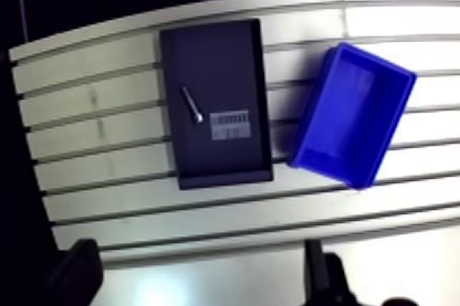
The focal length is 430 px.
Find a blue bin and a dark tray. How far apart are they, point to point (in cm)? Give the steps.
Blue bin: at (358, 99), depth ≈ 54.8 cm
Dark tray: at (211, 52), depth ≈ 51.1 cm
Difference in the image plane ≈ 19.9 cm
Depth difference = 54.8 - 51.1 = 3.7 cm
Straight-line distance = √(difference in the image plane² + depth difference²) = √(19.9² + 3.7²) = 20.2 cm
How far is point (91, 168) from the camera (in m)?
0.562
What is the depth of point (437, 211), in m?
0.613
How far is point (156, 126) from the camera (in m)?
0.548
